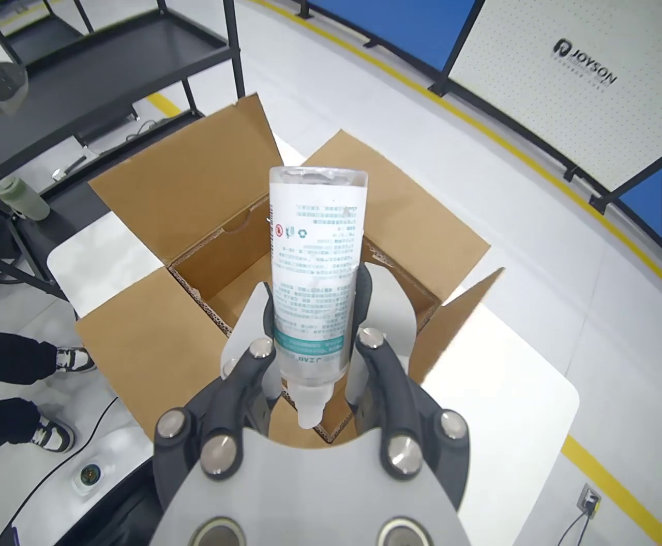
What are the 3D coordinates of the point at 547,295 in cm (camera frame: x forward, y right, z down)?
(139.5, 124.4, 13.3)

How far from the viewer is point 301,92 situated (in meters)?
1.749

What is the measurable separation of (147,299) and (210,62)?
0.643 metres

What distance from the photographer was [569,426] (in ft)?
1.514

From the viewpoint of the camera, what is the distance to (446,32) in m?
1.739

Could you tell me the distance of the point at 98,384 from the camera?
876 millimetres

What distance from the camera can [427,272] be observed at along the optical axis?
0.352 metres

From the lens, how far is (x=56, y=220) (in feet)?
2.588

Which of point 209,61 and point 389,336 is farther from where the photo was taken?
point 209,61

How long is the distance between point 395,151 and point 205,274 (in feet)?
5.316

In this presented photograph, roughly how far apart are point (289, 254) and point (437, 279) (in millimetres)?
299

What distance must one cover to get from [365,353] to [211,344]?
0.257m

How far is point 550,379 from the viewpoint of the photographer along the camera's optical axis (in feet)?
1.623

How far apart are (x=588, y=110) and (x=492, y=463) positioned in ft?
7.493

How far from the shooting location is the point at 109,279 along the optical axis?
0.452 metres

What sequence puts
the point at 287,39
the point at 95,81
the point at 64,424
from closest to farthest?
the point at 95,81
the point at 64,424
the point at 287,39

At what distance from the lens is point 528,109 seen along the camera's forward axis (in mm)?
1733

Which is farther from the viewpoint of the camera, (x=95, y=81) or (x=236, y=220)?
(x=95, y=81)

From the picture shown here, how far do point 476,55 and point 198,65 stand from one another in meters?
2.119

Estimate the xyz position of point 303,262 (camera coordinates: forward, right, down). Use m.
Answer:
(0.101, -0.011, -0.003)

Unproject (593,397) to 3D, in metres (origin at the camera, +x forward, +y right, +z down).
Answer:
(1.184, 1.341, 0.632)

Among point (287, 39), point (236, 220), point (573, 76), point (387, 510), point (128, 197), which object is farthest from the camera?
point (287, 39)
